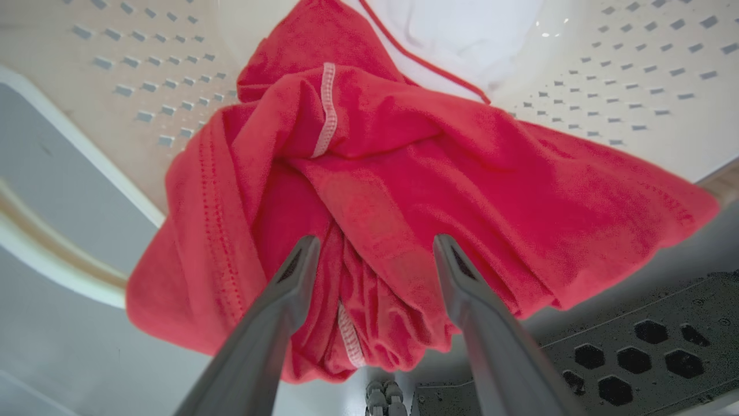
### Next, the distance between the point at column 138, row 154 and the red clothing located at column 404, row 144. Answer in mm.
124mm

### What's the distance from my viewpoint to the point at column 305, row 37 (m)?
0.168m

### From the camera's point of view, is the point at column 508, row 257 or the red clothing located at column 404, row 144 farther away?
the red clothing located at column 404, row 144

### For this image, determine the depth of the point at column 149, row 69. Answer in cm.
14.4cm

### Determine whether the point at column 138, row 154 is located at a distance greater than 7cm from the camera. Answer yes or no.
yes

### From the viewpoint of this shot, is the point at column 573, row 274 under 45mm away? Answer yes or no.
no

